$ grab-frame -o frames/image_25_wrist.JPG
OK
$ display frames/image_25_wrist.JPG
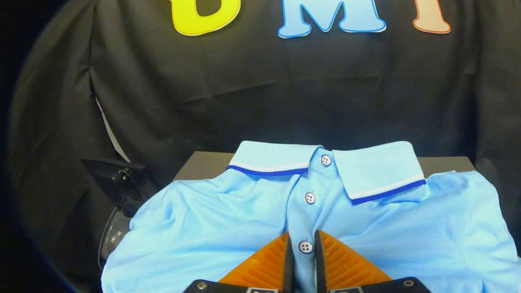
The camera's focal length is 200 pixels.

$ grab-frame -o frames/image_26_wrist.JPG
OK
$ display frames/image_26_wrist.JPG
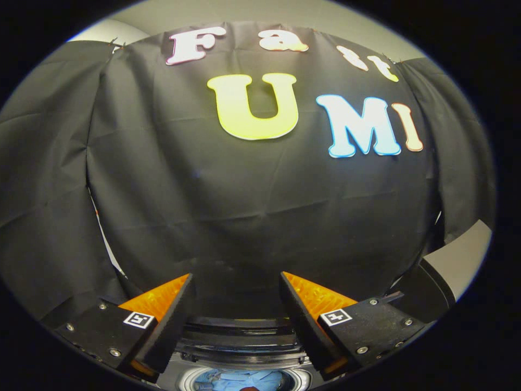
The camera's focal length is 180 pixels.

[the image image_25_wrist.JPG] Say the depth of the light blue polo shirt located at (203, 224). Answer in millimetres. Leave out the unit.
159
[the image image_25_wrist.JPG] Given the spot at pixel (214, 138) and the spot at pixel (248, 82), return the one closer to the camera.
spot at pixel (248, 82)
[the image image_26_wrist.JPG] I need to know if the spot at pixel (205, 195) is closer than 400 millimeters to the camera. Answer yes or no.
No.
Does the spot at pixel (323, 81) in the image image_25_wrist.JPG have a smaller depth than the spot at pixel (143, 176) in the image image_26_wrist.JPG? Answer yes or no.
No.
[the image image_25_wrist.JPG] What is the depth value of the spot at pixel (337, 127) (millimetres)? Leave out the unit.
703
